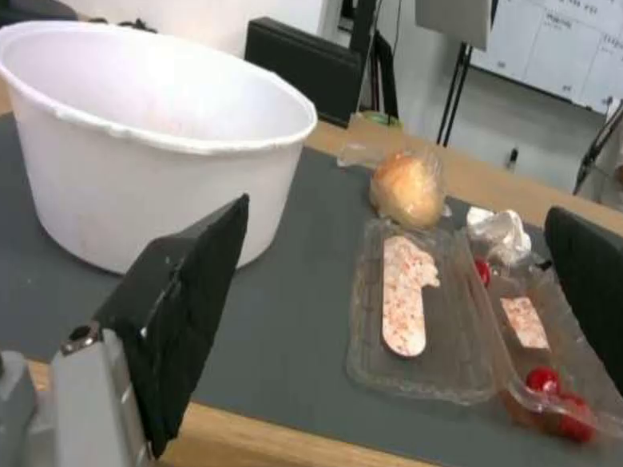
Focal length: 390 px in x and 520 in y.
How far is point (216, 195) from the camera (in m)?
0.259
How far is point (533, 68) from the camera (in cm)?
274.4
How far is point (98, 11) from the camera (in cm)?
76.8
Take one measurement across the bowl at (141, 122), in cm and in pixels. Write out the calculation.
Actual size: about 20.8 cm
Edge pixels: (97, 266), (168, 36)
Size in pixels = sqrt((168 - 97)^2 + (266 - 36)^2) = 241 px
